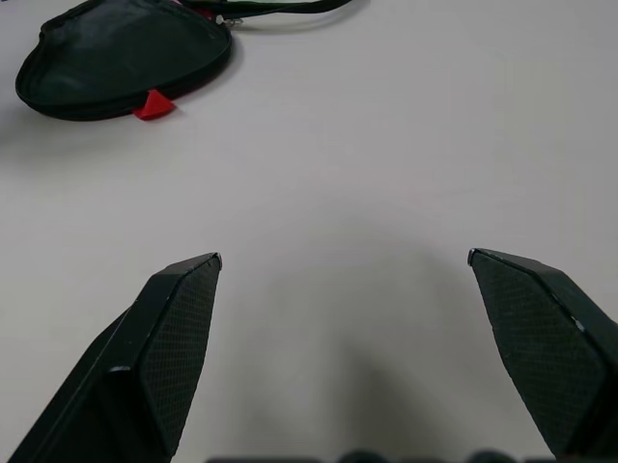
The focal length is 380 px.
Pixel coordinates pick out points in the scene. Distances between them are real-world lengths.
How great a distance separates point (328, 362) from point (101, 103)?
0.786 ft

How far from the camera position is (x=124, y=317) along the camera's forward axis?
0.218 ft

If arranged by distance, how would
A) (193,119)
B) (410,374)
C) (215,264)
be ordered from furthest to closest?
(193,119), (410,374), (215,264)

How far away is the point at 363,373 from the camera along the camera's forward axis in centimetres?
14.3

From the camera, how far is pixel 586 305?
0.067 metres

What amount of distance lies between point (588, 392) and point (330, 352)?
9.8 cm

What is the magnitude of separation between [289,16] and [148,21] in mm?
125

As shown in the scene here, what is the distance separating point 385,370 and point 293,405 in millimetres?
37

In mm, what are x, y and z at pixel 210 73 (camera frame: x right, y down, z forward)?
(-72, -120, 288)

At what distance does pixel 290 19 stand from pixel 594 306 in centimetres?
34.2

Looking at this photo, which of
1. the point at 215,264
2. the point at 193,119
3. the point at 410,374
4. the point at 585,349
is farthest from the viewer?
the point at 193,119

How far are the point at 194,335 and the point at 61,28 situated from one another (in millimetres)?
386

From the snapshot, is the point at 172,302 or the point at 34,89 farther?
the point at 34,89

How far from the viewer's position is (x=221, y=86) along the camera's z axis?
0.285m

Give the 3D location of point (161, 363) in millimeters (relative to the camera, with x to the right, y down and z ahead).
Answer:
(-25, 23, 65)

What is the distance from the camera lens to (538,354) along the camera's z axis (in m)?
0.073

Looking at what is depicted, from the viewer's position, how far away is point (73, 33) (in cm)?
33.6

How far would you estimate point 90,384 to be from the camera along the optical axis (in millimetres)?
56

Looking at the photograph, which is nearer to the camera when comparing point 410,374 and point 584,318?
point 584,318

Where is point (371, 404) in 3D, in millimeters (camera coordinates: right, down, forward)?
(24, 63, 137)

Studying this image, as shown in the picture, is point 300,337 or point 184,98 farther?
point 184,98

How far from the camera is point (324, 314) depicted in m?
0.157

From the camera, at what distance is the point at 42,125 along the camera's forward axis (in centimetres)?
27.8
